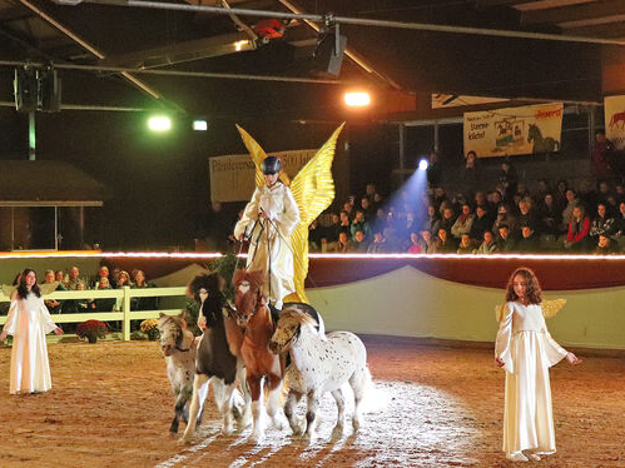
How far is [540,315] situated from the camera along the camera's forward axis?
9348mm

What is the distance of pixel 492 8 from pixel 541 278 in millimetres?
4848

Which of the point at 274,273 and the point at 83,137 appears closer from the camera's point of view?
the point at 274,273

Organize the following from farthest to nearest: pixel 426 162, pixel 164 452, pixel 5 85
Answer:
pixel 5 85
pixel 426 162
pixel 164 452

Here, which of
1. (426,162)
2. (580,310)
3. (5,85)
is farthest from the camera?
(5,85)

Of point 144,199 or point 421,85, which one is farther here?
point 144,199

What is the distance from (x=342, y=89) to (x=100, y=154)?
8.95 m

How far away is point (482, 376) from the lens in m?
15.2

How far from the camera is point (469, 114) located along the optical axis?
24.2m

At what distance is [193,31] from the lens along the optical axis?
24.8 meters

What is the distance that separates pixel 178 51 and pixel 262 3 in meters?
2.15

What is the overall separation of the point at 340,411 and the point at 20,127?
21.1 meters

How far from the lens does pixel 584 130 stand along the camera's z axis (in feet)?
73.3

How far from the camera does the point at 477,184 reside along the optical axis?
74.6ft

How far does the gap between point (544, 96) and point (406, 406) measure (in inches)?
380

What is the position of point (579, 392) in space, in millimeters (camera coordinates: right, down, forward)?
(3260, 1936, 13557)

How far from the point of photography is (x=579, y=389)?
45.2 feet

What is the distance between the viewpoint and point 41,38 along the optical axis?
28.2 meters

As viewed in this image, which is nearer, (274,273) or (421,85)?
(274,273)

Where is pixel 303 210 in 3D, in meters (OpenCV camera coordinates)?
(-0.09, -0.25, 11.98)

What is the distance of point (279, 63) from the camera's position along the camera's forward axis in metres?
23.9

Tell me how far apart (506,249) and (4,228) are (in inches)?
599

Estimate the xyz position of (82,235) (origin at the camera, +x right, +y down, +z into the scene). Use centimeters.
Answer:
(-607, 5, 2923)
